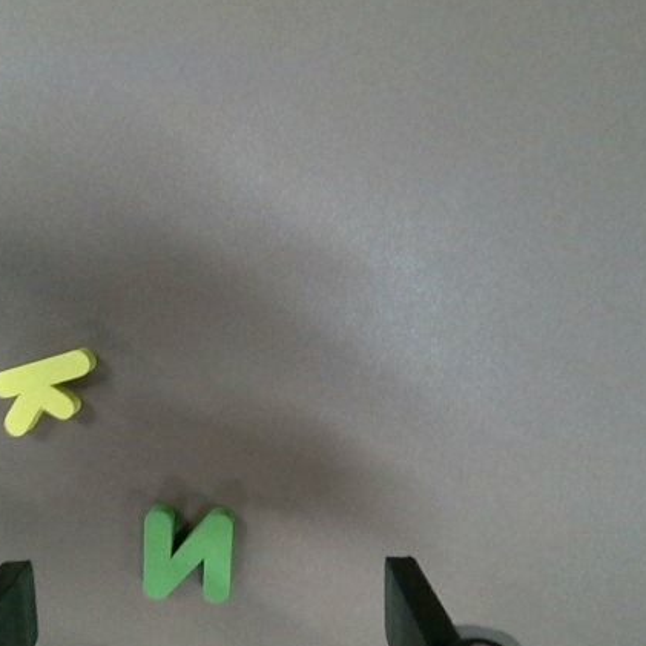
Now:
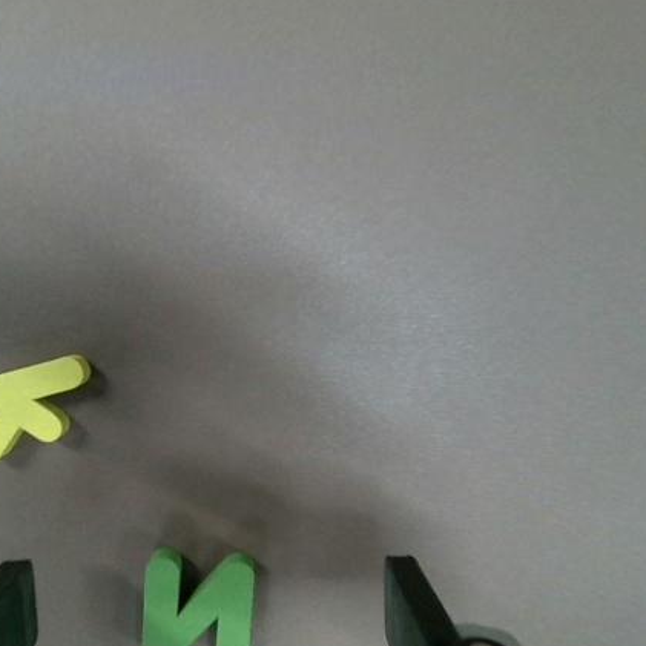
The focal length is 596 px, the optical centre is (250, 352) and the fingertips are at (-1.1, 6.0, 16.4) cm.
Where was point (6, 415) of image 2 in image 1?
[30, 398]
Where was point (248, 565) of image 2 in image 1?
[229, 519]
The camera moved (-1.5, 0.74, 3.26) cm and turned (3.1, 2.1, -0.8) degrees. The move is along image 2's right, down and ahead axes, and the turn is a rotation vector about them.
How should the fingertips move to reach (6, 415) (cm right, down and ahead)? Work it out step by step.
Same point in image 1: (30, 398)
Lens distortion: small
Corrected for the turn = (30, 398) rotated by (-3.1, -2.1, 0.8) degrees = (3, 428)
Disparity in y = 428 − 415 = 13 px
Pixels from centre = 428 − 352 = 76 px
Depth = (focal length × move down − pixels from centre × move ahead) ÷ disparity = (596 × 0.74 − 76 × 3.26) ÷ 13 = (441.04 − 247.76) ÷ 13 = 193.28 ÷ 13 = 14.9 cm
Right of the camera = (x − centre x) × depth ÷ focal length = (6 − 250) × 14.9 ÷ 596 = -6.1 cm
Down from the camera = (y − centre y) × depth ÷ focal length = (415 − 352) × 14.9 ÷ 596 = 1.6 cm
Offset = (right, down, depth) − fingertips = (-6.1, 1.6, 14.9) − (-1.1, 6.0, 16.4) = (-5.0, -4.4, -1.5) cm
Between the fingers? no
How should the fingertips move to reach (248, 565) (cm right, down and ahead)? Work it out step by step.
Same point in image 1: (229, 519)
Lens distortion: small
Corrected for the turn = (229, 519) rotated by (-3.1, -2.1, 0.8) degrees = (204, 554)
Disparity in x = 204 − 248 = -44 px
Pixels from centre = 204 − 250 = -46 px
Depth = (focal length × move right − pixels from centre × move ahead) ÷ disparity = (596 × (-1.5) − (-46) × 3.26) ÷ (-44) = (-894 − (-149.96)) ÷ (-44) = -744.04 ÷ (-44) = 16.9 cm
Right of the camera = (x − centre x) × depth ÷ focal length = (248 − 250) × 16.9 ÷ 596 = -0.1 cm
Down from the camera = (y − centre y) × depth ÷ focal length = (565 − 352) × 16.9 ÷ 596 = 6.0 cm
Offset = (right, down, depth) − fingertips = (-0.1, 6.0, 16.9) − (-1.1, 6.0, 16.4) = (1.0, 0.0, 0.5) cm
Between the fingers? yes
